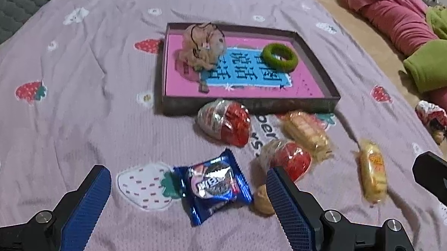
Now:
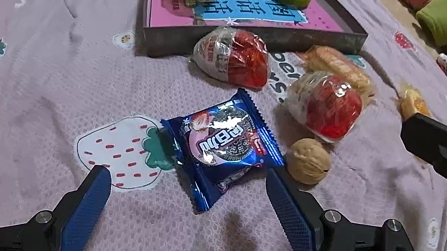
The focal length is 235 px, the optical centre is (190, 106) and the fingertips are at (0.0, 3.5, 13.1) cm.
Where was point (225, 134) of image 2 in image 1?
[213, 179]
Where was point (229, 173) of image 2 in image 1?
[214, 204]
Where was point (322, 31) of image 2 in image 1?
[300, 97]
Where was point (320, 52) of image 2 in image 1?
[293, 117]
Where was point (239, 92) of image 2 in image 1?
[226, 151]
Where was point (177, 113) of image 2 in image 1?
[184, 163]
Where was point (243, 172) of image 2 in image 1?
[223, 204]
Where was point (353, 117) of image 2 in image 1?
[302, 172]
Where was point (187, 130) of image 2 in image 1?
[190, 176]
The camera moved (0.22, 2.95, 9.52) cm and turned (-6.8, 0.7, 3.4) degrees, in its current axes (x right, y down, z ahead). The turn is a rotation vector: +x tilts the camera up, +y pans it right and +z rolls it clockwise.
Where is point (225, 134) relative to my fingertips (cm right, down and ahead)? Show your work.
Same point in image 1: (213, 179)
Lens distortion: too large to triangulate
Depth ~ 15.9 cm
Right of the camera = (x - centre x) * depth / focal length = (225 - 190) * 15.9 / 235 = 2.4 cm
Down from the camera = (y - centre y) * depth / focal length = (134 - 106) * 15.9 / 235 = 1.9 cm
From the fingertips = (right, down, depth) - fingertips = (2.4, 1.9, 15.9) - (0.0, 3.5, 13.1) = (2.4, -1.6, 2.8) cm
Between the fingers? no
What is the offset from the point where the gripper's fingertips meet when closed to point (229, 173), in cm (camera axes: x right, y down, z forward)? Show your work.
Same point in image 1: (214, 204)
Lens distortion: too large to triangulate
Depth ~ 14.8 cm
Right of the camera ~ 2.5 cm
Down from the camera ~ 4.4 cm
From the fingertips = (right, down, depth) - fingertips = (2.5, 4.4, 14.8) - (0.0, 3.5, 13.1) = (2.5, 0.9, 1.7) cm
Between the fingers? maybe
